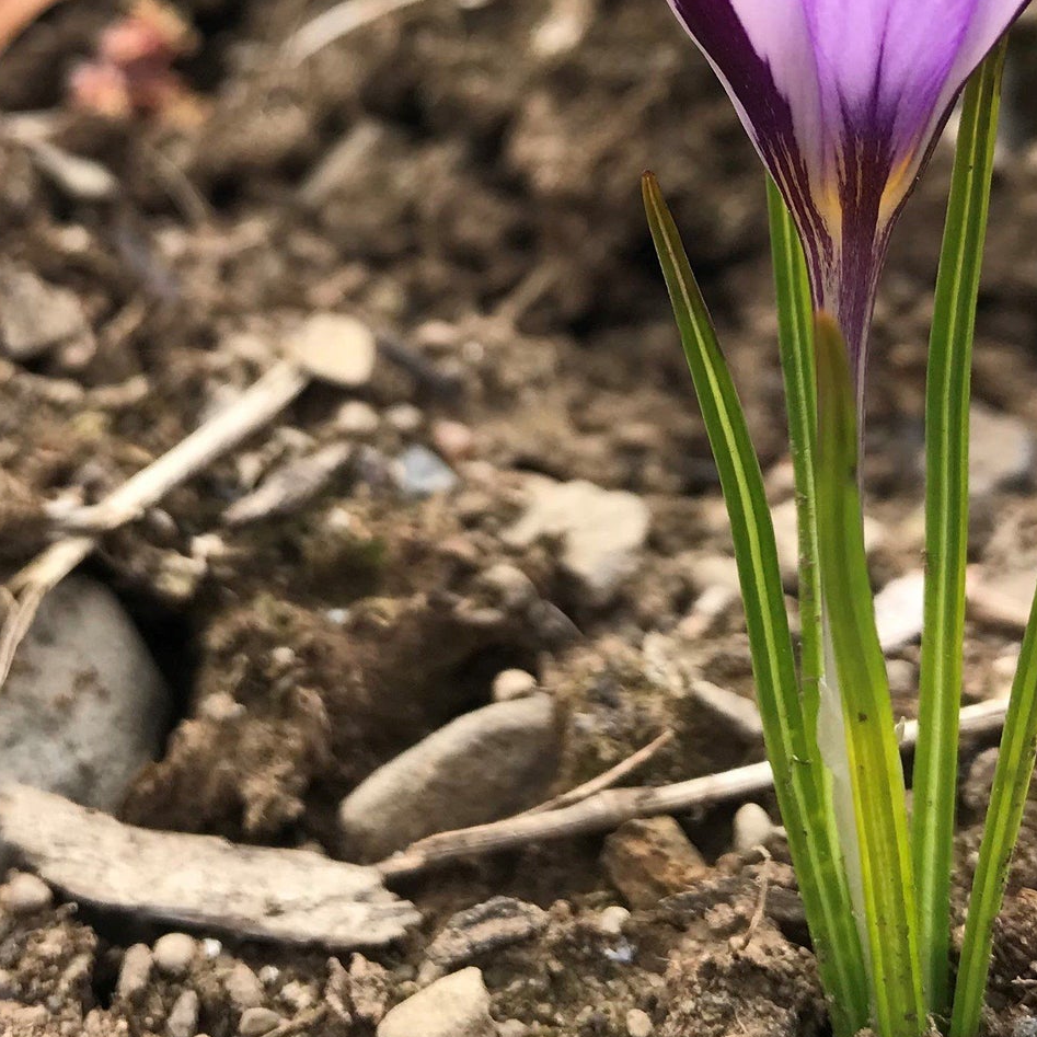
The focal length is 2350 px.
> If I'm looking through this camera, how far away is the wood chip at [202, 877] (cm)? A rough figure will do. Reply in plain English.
Looking through the camera, the wood chip at [202, 877] is about 16 centimeters away.
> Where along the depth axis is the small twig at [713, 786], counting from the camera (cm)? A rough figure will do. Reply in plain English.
The estimated depth of the small twig at [713, 786] from the camera is 17 centimeters.
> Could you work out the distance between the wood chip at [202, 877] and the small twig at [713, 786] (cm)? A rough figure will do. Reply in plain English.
Going straight from the wood chip at [202, 877] to the small twig at [713, 786] covers 4 centimeters.
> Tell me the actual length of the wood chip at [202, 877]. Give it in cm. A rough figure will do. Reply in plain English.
The object referred to as the wood chip at [202, 877] is roughly 3 centimeters long.
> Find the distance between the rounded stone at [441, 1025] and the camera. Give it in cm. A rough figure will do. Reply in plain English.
In this image, the depth of the rounded stone at [441, 1025] is roughly 15 centimeters.
